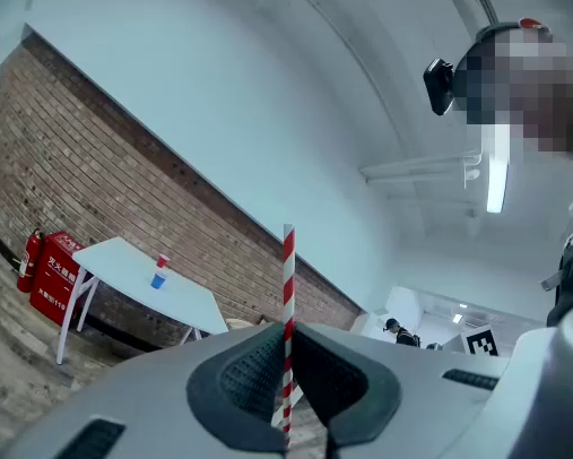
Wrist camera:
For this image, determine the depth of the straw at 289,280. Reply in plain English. Close to 0.10 m.
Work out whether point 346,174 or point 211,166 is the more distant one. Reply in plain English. It would be point 346,174.
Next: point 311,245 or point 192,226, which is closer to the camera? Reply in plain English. Point 192,226 is closer.
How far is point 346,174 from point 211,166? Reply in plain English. Approximately 1.55 m.
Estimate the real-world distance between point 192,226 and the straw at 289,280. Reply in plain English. 1.38 m or so.
